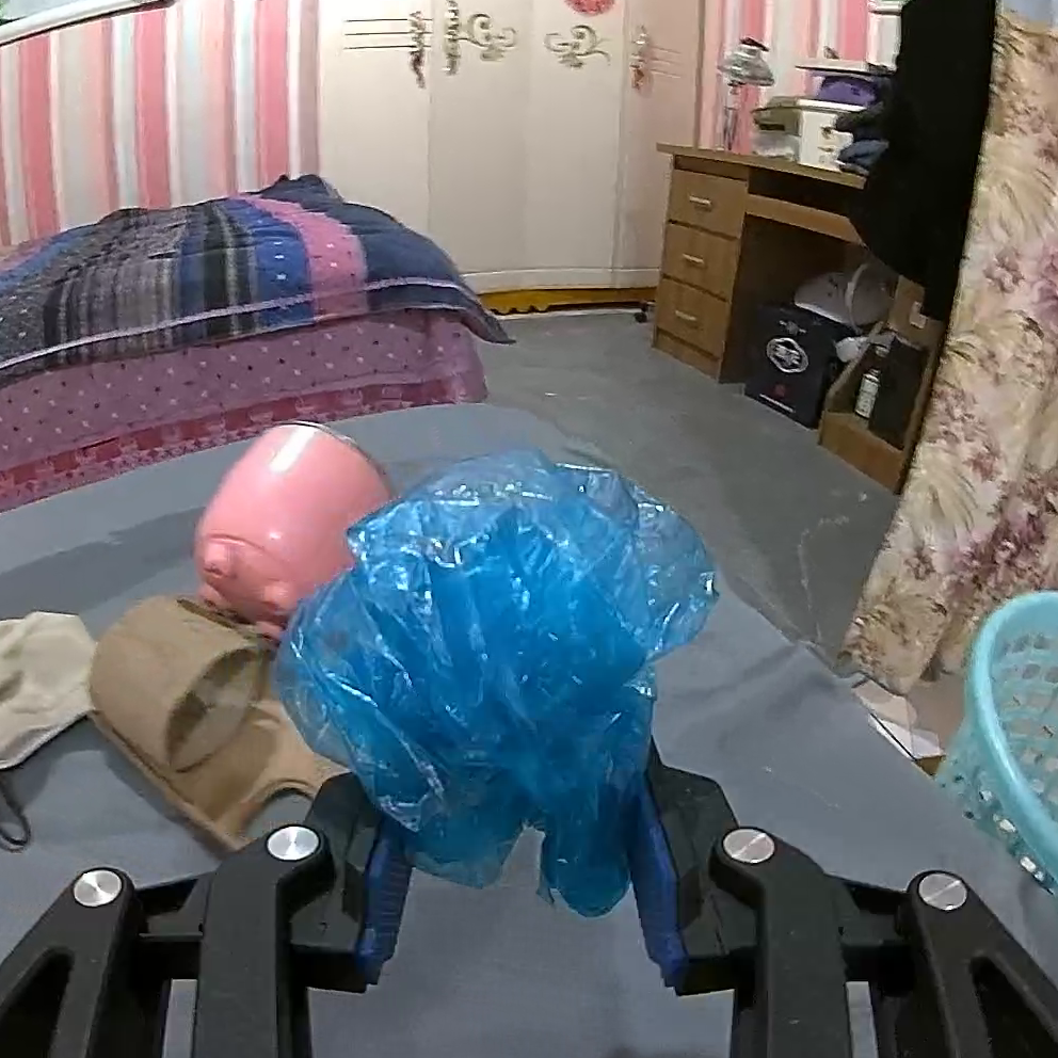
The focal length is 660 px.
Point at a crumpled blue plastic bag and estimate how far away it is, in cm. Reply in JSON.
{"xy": [498, 651], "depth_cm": 8.0}
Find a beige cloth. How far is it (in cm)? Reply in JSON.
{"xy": [13, 672], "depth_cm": 20.7}
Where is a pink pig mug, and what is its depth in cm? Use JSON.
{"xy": [285, 533], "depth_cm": 24.3}
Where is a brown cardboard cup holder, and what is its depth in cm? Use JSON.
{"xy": [199, 715], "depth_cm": 20.6}
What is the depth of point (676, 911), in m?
0.068
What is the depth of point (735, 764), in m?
0.222
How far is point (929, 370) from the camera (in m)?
1.255
